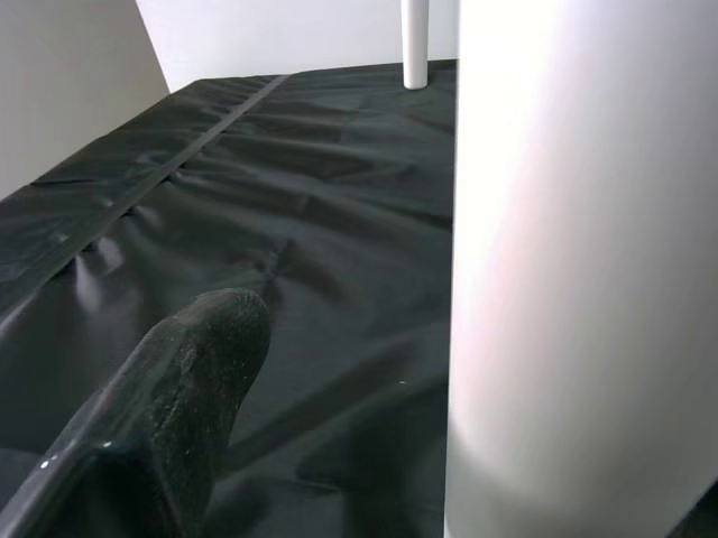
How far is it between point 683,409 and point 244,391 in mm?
67

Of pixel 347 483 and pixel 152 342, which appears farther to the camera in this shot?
pixel 347 483

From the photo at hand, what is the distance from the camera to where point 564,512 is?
0.069 m

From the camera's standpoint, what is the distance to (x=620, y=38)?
0.040 m

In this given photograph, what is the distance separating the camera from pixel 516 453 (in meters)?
0.069

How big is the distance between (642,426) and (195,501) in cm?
6.1

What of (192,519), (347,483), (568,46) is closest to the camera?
(568,46)

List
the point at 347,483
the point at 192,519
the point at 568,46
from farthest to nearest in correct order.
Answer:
the point at 347,483
the point at 192,519
the point at 568,46

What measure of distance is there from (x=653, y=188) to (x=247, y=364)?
68mm

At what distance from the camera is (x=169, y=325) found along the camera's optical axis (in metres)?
0.075

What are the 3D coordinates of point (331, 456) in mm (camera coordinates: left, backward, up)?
(12, -165, -68)

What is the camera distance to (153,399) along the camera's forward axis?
0.202 ft

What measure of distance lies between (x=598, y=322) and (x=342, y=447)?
0.134m

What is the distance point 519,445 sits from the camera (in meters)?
0.068

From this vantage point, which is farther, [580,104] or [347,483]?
[347,483]

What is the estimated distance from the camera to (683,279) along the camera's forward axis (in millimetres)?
47

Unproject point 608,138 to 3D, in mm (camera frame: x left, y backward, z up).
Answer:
(-23, -43, 12)

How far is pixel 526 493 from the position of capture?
7.1 cm

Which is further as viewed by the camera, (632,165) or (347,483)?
(347,483)

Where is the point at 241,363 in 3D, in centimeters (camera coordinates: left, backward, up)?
(2.2, -8.1, -1.7)

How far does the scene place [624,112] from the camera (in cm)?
4.2

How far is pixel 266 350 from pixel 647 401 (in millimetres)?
67
